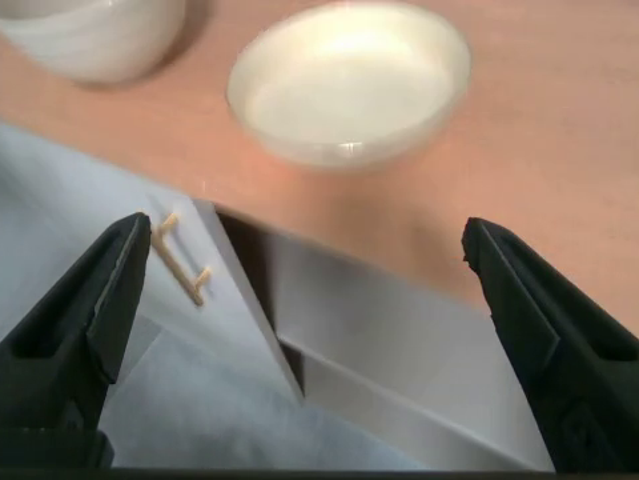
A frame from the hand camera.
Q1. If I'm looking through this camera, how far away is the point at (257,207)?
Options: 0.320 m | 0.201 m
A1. 0.201 m

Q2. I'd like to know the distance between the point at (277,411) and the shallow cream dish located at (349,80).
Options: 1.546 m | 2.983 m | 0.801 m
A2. 0.801 m

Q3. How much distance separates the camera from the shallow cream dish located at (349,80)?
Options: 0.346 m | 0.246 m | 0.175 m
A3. 0.246 m

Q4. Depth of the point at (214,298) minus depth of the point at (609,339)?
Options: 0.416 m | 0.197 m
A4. 0.416 m

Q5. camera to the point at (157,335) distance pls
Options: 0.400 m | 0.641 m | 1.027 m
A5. 1.027 m

